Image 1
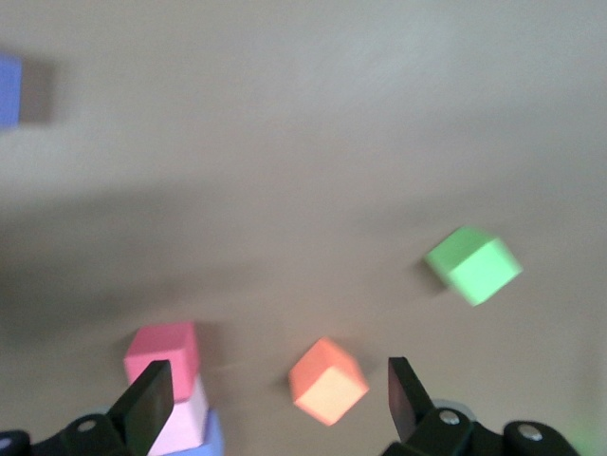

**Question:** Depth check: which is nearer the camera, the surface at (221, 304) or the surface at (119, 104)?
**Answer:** the surface at (119, 104)

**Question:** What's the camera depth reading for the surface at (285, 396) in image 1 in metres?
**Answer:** 0.490 meters

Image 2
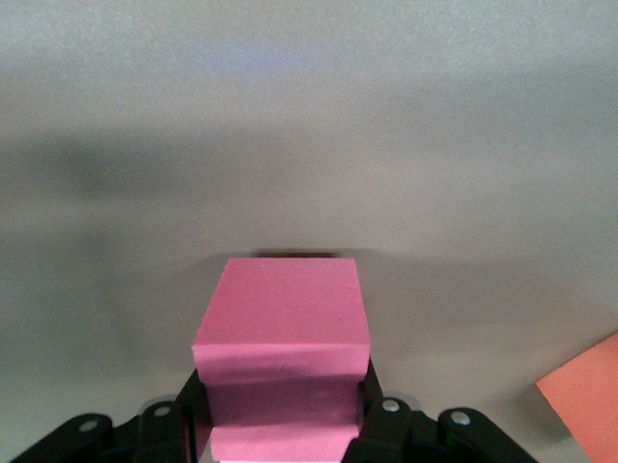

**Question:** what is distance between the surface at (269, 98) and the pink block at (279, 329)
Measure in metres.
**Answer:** 0.097 meters

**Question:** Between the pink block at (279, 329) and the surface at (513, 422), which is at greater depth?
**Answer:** the surface at (513, 422)

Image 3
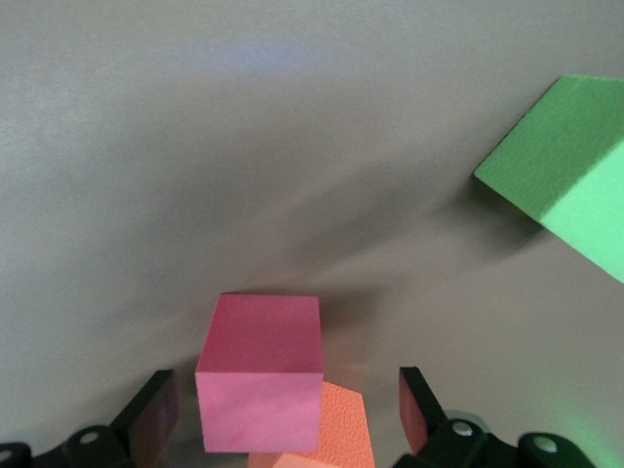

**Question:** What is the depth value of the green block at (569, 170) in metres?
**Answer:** 0.139 meters

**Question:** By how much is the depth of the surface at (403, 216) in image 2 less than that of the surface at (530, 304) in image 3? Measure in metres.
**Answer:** 0.050 meters

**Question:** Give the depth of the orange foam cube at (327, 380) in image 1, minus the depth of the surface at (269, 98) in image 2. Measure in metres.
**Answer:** 0.258 meters

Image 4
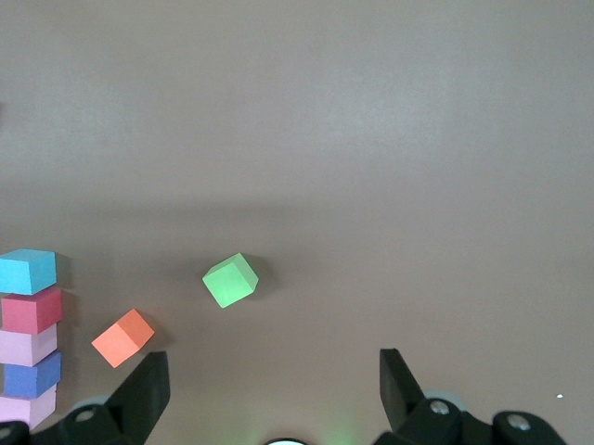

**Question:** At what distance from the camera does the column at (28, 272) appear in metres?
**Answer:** 0.584 meters

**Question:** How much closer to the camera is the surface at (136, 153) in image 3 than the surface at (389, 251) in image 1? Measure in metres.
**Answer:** 0.275 meters

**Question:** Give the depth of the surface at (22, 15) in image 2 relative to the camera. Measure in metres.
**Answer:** 0.149 meters

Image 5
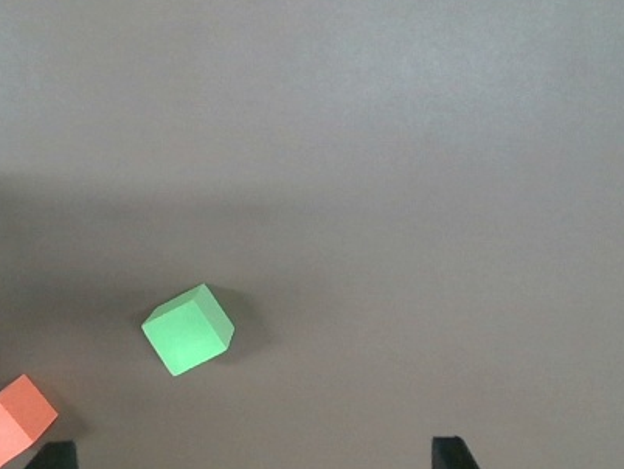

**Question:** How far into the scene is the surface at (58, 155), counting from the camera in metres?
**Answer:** 0.597 meters

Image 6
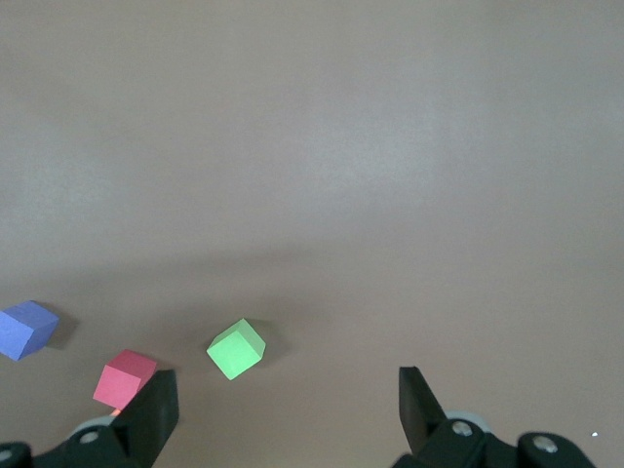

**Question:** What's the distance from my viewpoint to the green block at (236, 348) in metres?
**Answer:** 0.567 meters

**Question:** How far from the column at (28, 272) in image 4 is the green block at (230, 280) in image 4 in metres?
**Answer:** 0.337 meters

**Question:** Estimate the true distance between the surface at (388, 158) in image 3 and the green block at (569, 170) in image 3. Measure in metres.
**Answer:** 0.076 meters

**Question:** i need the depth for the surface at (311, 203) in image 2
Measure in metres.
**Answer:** 0.179 meters

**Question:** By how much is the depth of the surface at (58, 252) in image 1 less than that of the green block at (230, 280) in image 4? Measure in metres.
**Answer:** 0.172 meters

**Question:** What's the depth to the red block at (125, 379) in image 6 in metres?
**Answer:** 0.576 meters

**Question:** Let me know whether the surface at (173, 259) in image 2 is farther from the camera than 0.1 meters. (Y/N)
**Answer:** Y

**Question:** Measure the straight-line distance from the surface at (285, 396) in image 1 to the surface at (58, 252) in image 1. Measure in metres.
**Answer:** 0.327 meters

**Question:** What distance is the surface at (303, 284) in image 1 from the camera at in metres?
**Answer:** 0.450 meters

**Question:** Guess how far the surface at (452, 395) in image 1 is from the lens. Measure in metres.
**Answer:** 0.536 meters

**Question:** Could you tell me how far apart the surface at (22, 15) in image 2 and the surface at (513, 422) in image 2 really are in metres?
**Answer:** 0.329 meters

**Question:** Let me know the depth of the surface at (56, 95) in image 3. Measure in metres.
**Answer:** 0.166 meters

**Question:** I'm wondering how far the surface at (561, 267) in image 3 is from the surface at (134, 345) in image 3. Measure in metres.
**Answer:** 0.263 meters

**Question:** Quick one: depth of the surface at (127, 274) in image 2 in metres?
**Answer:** 0.195 meters

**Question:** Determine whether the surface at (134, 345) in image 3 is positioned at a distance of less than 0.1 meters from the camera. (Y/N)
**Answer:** N

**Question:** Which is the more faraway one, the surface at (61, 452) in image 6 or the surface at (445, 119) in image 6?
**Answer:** the surface at (445, 119) in image 6

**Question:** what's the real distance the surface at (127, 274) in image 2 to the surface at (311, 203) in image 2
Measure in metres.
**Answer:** 0.104 meters

